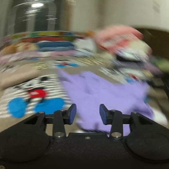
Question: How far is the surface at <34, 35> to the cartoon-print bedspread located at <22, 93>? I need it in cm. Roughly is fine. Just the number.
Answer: 150

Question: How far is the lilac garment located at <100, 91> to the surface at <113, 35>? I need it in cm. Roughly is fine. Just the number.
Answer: 95

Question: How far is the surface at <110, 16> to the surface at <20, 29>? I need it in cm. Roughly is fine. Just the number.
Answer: 177

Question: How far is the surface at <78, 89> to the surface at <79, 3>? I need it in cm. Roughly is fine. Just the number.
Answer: 205

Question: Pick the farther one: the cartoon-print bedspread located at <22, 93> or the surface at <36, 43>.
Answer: surface at <36, 43>

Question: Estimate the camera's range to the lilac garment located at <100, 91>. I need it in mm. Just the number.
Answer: 344

